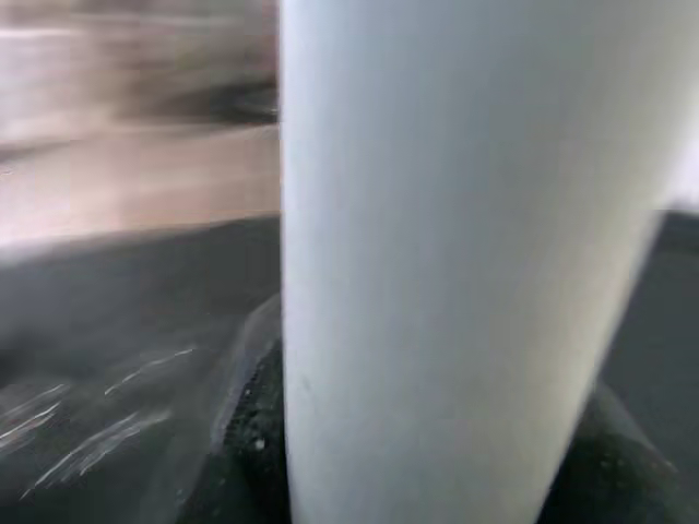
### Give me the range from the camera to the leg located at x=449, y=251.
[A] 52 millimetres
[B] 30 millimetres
A

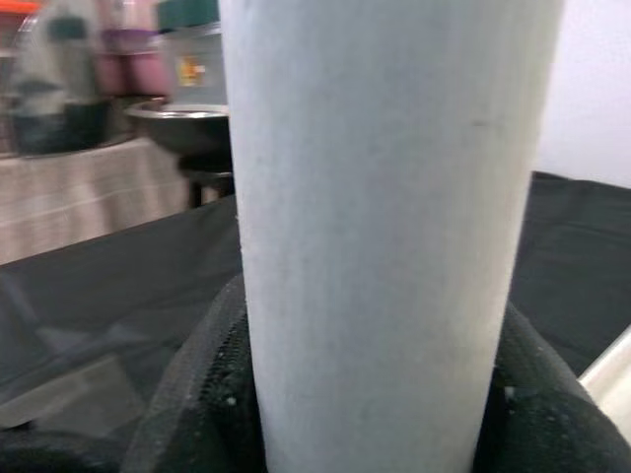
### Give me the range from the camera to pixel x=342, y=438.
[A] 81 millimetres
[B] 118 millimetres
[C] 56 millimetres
C

